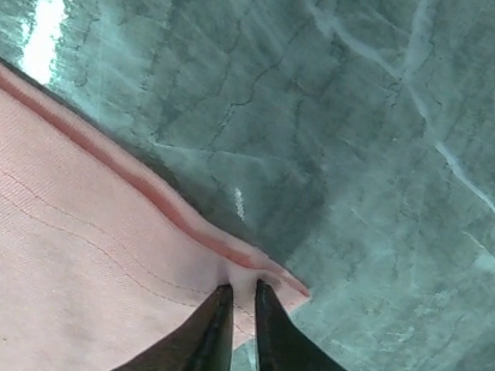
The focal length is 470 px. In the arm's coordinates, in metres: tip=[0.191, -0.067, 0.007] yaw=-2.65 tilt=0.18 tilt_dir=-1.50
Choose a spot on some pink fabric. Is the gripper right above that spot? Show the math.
Pink fabric: pixel (30, 250)
Where the gripper would land: (242, 290)
Error right in the picture ≈ -0.058 m
Error up in the picture ≈ 0.022 m
Picture right, in the arm's axes = (cos(yaw), sin(yaw)) = (cos(-2.65), sin(-2.65)) = (-0.882, -0.472)
Picture up, in the arm's axes = (-sin(yaw), cos(yaw)) = (0.472, -0.882)
Move = error right · picture right + error up · picture up = -0.058 · (-0.882, -0.472) + 0.022 · (0.472, -0.882) = (0.062, 0.008) m
Target = tip + move = (0.191, -0.067) + (0.062, 0.008) = (0.253, -0.059) m
Length of the move = √(0.062² + 0.008²) = 0.063 m
Lined up (within 0.02 m)? 0.063 ≥ 0.02, so no
